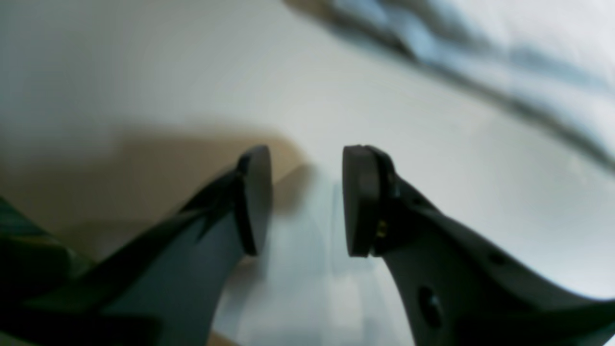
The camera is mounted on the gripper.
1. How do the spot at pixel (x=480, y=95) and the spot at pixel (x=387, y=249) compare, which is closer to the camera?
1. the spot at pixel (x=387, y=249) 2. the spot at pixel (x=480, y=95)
1
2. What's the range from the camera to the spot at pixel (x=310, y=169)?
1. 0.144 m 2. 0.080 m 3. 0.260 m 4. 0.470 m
1
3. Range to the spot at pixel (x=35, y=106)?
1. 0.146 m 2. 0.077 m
1
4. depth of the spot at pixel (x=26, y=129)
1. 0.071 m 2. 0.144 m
2
